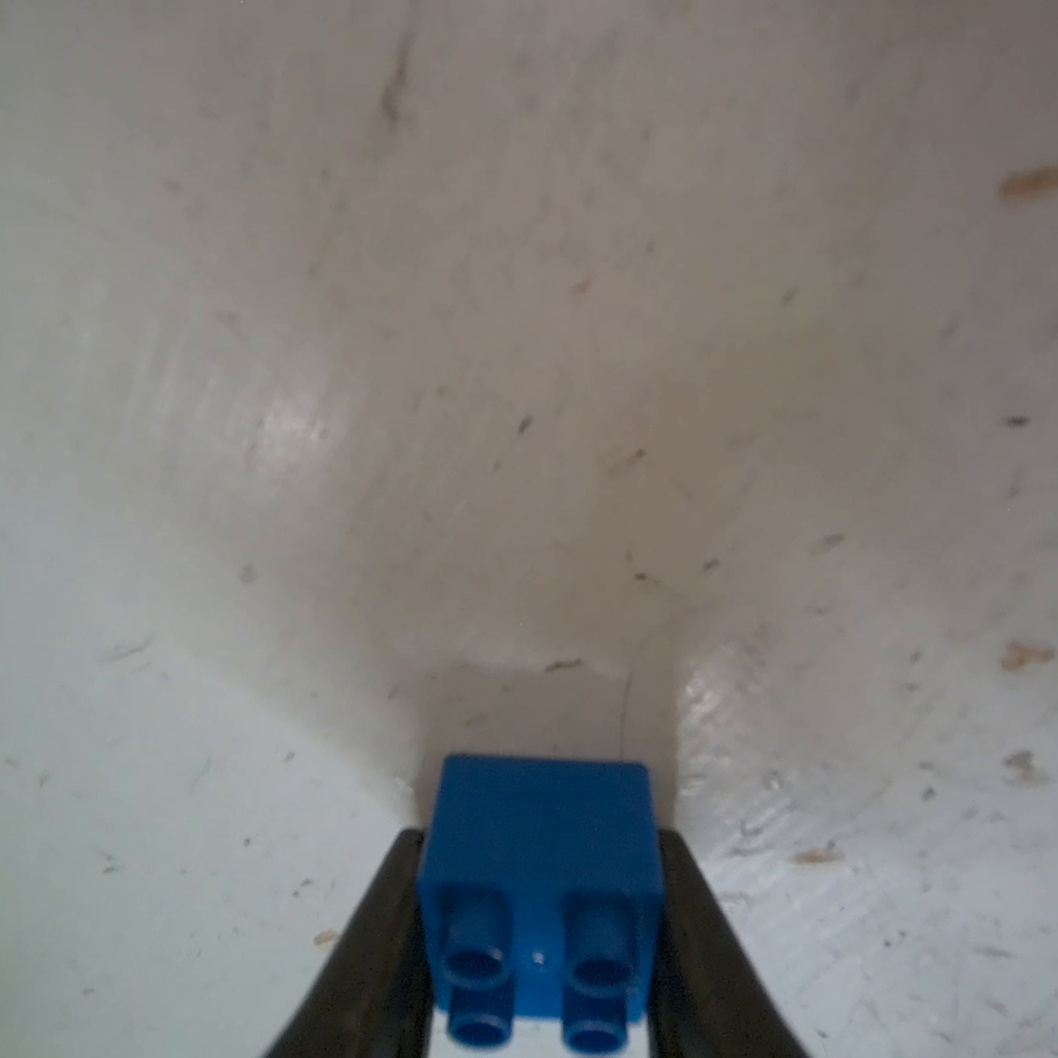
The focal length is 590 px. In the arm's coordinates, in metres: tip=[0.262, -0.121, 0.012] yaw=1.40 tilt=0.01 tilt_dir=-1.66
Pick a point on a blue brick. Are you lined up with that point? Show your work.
Blue brick: pixel (539, 872)
Spot straight below the gripper: (539, 862)
Error right in the picture: about 0.001 m
Error up in the picture: about 0.017 m
Picture right, in the arm's axes = (cos(yaw), sin(yaw)) = (cos(1.40), sin(1.40)) = (0.170, 0.985)
Picture up, in the arm's axes = (-sin(yaw), cos(yaw)) = (-0.985, 0.170)
Move = error right * picture right + error up * picture up = 0.001 * (0.170, 0.985) + 0.017 * (-0.985, 0.170) = (-0.017, 0.004) m
Target = tip + move = (0.262, -0.121) + (-0.017, 0.004) = (0.245, -0.117) m
Distance to move = sqrt((-0.017)^2 + 0.004^2) = 0.017 m
Lined up (within 0.02 m)? 0.017 < 0.02, so yes
